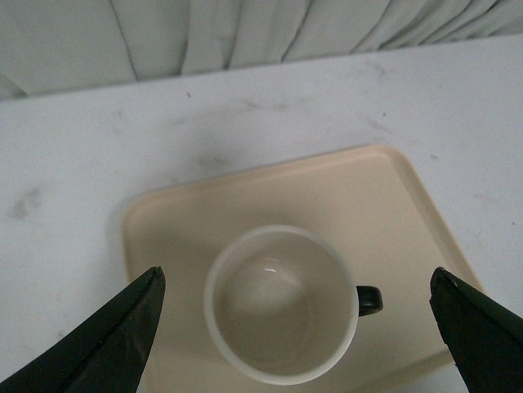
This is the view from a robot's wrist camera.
Report the 3D vector pointing from the gripper's fingertips to the mug. Axes: x forward, y left, z up. Units: meters.
Answer:
[0.172, -0.010, -0.063]
How far and in which direction is the handle from the gripper's fingertips? Give it as x, y, z in meters using camera axes x forward, y left, z up.
Answer:
[0.117, -0.064, -0.042]
